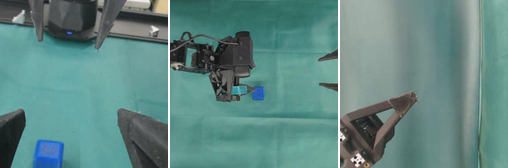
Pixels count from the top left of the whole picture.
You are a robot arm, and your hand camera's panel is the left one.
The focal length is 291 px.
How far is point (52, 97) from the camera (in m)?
0.557
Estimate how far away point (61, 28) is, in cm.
71.7
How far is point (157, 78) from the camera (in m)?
0.650
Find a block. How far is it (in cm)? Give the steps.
Location: (48, 158)
Edges: (33, 157), (62, 160)
Apparent size = sqrt((62 - 33)^2 + (160 - 157)^2) = 29 px
Real size ≈ 4.0 cm
Distance from the camera = focal length * real size / apparent size = 291 * 4.0 / 29 = 40.1 cm
